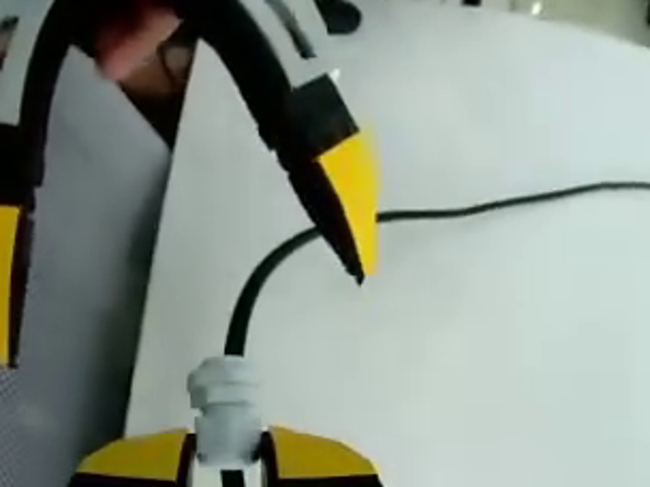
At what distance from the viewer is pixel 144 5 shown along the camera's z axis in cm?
13.8

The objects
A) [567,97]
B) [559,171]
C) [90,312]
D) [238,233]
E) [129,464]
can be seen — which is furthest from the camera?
[567,97]

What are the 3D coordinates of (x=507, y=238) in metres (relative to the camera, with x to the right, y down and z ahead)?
(0.140, -0.002, 0.325)

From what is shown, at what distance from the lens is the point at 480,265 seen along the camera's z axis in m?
0.310

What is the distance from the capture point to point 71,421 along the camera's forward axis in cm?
22.7

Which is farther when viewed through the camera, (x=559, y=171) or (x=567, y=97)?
(x=567, y=97)

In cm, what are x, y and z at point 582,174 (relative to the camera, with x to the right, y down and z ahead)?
(24.8, -5.8, 37.5)

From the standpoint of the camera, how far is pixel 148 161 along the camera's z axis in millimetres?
322

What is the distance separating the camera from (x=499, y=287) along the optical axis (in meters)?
0.302

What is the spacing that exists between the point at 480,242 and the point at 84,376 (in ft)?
0.931

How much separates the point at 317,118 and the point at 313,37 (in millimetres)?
28

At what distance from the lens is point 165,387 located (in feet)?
0.790

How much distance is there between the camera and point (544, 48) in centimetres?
49.2

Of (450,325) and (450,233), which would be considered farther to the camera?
(450,233)

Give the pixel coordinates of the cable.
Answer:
(469,210)

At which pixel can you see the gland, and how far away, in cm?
(227, 411), 11.5 cm

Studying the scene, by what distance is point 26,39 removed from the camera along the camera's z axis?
9.6 centimetres

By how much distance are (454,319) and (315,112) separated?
19.3 cm

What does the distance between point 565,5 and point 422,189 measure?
9.370 ft
